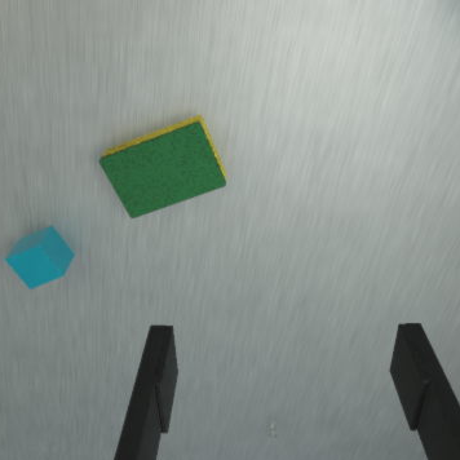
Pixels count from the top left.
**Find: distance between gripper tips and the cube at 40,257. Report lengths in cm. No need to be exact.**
Around 36 cm, I'd say.

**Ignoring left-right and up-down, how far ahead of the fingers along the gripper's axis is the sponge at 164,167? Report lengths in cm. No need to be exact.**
28 cm or so.

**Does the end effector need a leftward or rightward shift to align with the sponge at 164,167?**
Going by the photo, left.

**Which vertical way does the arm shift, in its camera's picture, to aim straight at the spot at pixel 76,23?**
Nudge it up.

